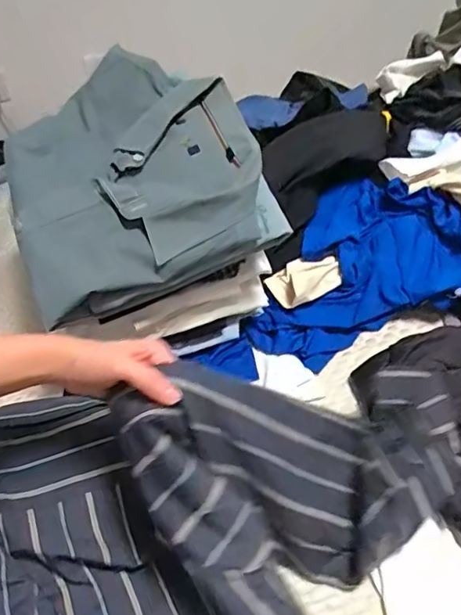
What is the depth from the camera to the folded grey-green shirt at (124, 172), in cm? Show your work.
Edge pixels: (117, 45), (117, 310)
Physical span parallel to the image plane ≈ 30.1 cm
Span in pixels = 310 − 45 = 265 px
Focal length ≈ 510 px
Distance = focal length × physical span / span in pixels = 510 × 30.1 / 265 = 57.9 cm
